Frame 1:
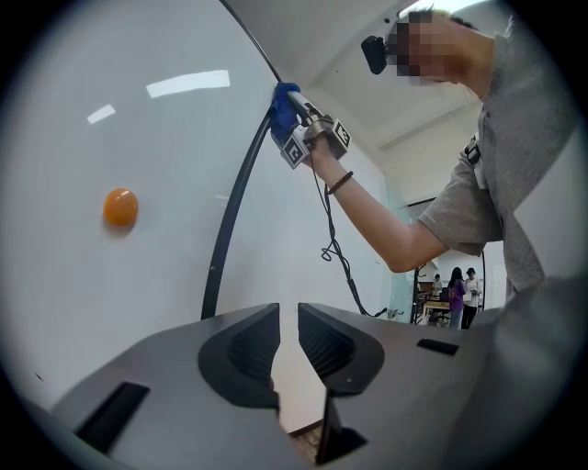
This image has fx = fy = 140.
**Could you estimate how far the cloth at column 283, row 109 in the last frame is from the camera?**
About 0.251m

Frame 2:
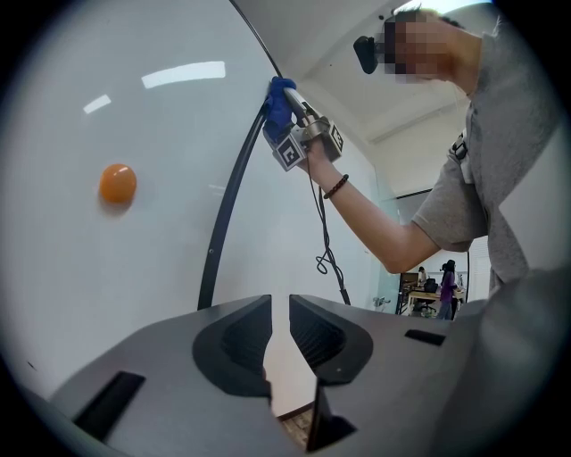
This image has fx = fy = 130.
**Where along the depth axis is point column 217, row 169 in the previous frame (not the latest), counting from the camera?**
About 0.514m

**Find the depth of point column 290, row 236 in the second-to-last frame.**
About 0.649m

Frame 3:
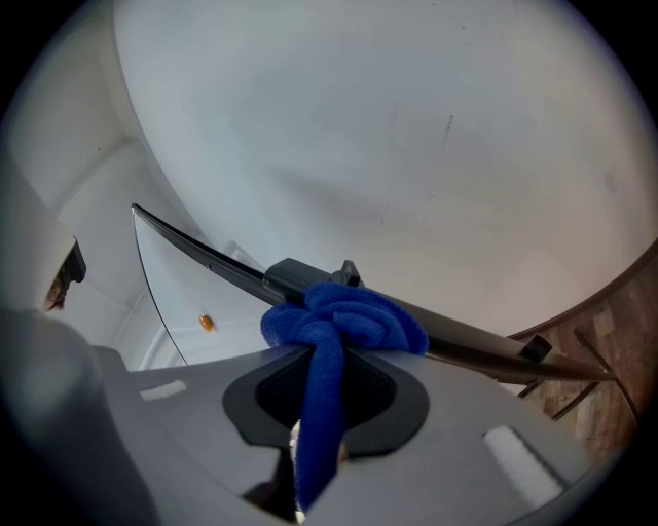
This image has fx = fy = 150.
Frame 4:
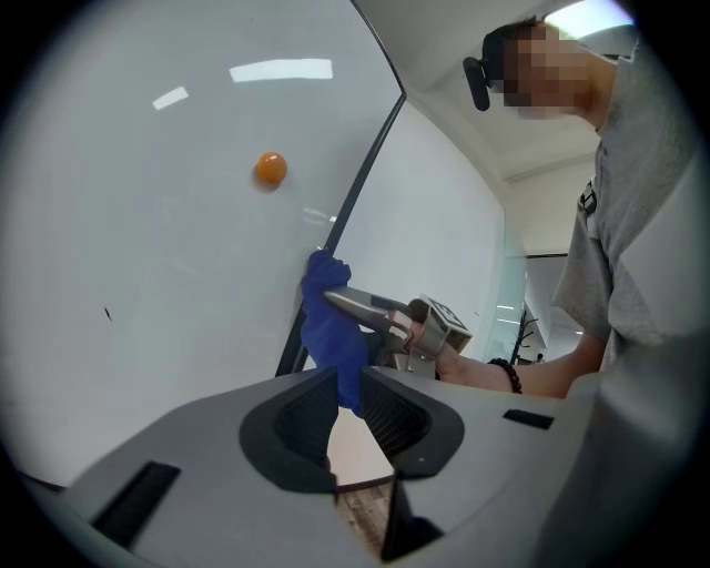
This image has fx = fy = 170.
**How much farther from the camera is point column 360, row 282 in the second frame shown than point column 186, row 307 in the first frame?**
0.568m

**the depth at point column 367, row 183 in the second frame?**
About 1.233m

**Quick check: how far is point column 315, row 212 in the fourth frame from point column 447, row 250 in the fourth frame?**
About 0.881m

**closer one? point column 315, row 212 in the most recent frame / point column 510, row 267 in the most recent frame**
Point column 315, row 212 in the most recent frame

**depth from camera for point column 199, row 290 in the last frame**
About 0.113m

